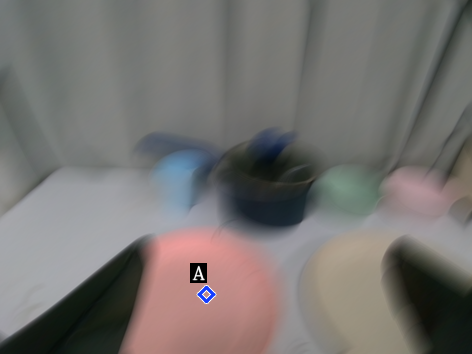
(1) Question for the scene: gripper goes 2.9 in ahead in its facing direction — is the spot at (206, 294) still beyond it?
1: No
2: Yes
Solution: 2: Yes
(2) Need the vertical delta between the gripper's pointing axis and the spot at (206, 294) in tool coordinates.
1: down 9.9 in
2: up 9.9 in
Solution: 1: down 9.9 in
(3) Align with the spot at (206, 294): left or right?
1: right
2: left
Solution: 2: left
